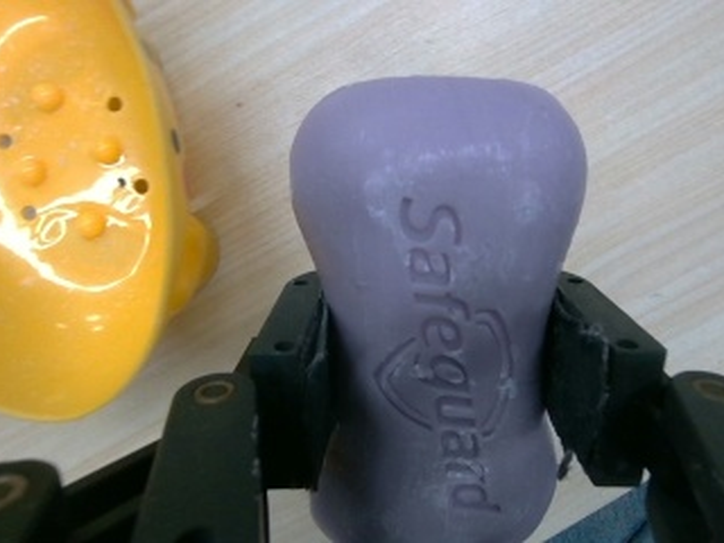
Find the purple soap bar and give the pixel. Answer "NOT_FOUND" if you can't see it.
(435, 227)
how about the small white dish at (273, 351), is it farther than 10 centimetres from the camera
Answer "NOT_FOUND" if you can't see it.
NOT_FOUND
